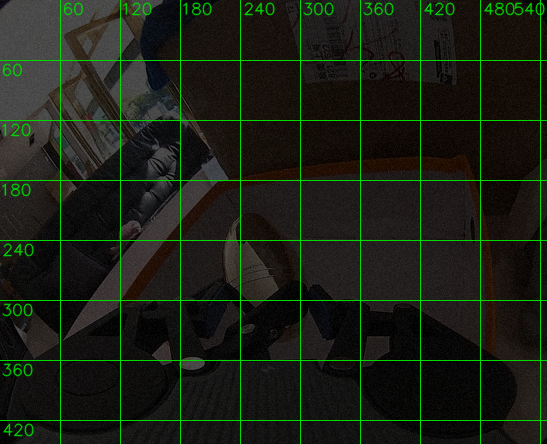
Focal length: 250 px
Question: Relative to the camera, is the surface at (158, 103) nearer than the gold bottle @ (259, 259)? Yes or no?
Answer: No

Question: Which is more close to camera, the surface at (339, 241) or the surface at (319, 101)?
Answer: The surface at (319, 101)

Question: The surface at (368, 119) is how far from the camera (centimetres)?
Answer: 19.4 cm

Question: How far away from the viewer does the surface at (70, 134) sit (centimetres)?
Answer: 293.4 cm

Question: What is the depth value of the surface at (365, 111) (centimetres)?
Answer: 19.0 cm

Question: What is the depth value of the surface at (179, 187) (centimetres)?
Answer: 182.6 cm

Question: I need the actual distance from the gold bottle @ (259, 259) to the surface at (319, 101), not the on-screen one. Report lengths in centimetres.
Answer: 14.7 cm

